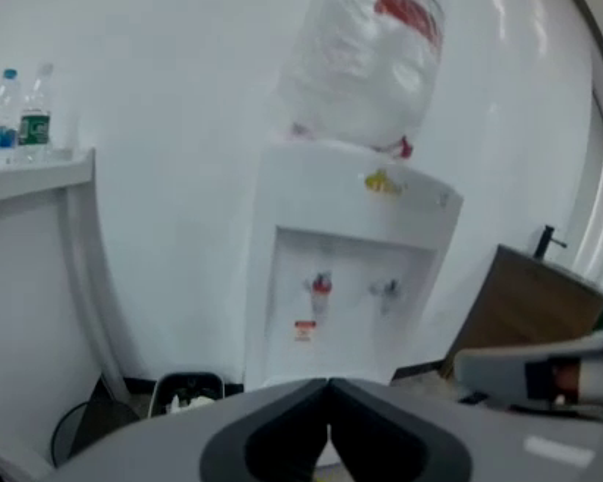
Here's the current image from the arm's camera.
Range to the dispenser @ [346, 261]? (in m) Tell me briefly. 0.311 meters from the camera.
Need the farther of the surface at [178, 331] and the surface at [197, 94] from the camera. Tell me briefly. Probably the surface at [178, 331].
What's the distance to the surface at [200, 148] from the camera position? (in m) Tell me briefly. It's roughly 0.425 meters from the lens.
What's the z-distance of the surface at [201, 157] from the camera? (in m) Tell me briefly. 0.431 meters from the camera.
